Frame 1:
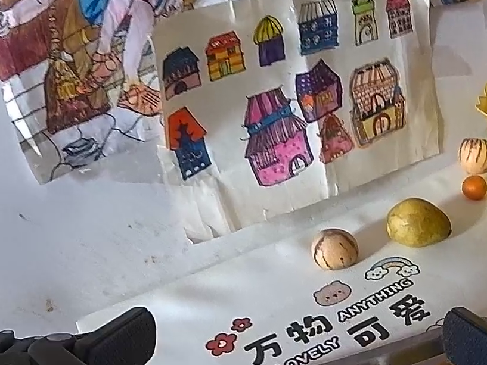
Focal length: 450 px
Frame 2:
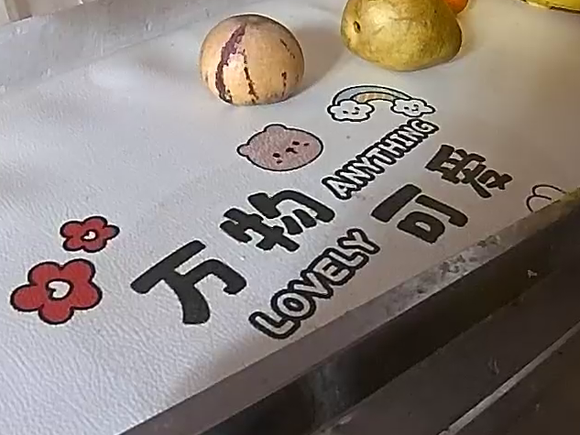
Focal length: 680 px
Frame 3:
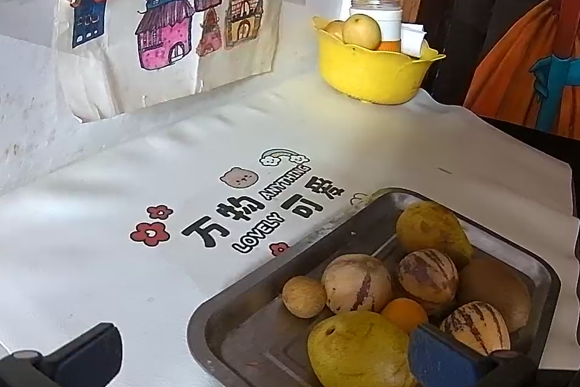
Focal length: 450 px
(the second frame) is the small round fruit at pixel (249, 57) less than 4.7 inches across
Yes.

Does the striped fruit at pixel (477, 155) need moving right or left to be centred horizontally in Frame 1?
Left.

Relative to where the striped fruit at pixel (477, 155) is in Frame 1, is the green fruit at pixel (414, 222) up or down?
Down.

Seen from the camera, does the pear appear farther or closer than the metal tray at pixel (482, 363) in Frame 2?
Farther.

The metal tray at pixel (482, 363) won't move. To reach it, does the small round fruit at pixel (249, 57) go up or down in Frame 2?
Down.

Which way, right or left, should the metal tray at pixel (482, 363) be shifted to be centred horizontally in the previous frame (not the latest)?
Left.

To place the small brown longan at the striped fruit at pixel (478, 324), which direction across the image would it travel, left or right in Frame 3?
Right.

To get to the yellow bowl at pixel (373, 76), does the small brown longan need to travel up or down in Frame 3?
Up.

